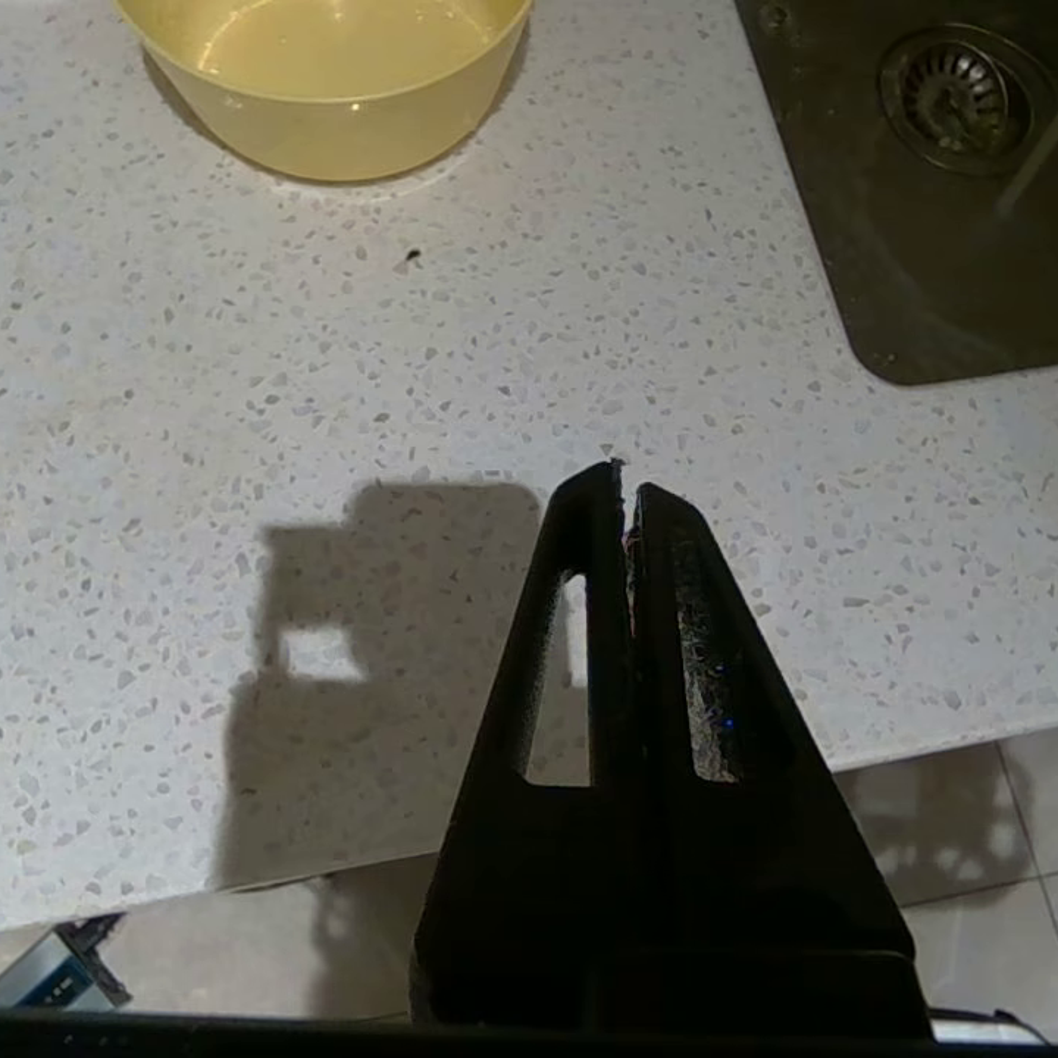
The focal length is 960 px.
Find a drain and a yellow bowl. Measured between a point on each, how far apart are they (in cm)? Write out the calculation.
Drain: at (969, 93), depth ≈ 31.3 cm
Yellow bowl: at (309, 60), depth ≈ 30.3 cm
Difference in the image plane ≈ 21.6 cm
Depth difference = 31.3 - 30.3 = 1.0 cm
Total distance = √(difference in the image plane² + depth difference²) = √(21.6² + 1.0²) = 21.6 cm
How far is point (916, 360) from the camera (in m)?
0.278
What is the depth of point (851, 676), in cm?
24.8
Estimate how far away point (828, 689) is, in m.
0.246
